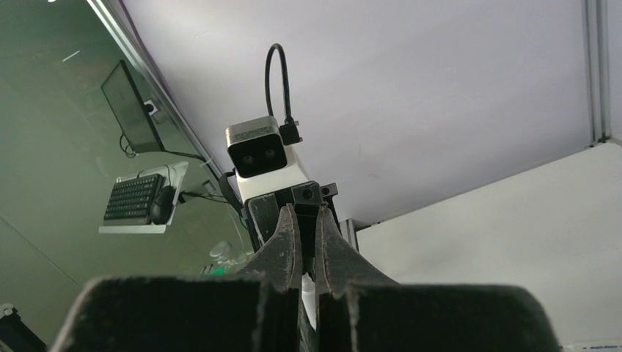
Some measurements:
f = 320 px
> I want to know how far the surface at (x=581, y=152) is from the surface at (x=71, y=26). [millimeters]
1479 millimeters.
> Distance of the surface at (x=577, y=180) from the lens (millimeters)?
748 millimeters.
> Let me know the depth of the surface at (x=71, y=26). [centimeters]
93.1 centimeters.
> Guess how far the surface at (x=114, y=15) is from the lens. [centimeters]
73.7 centimeters.
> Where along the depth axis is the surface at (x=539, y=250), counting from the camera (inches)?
25.4 inches.
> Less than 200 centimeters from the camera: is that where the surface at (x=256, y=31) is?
Yes.
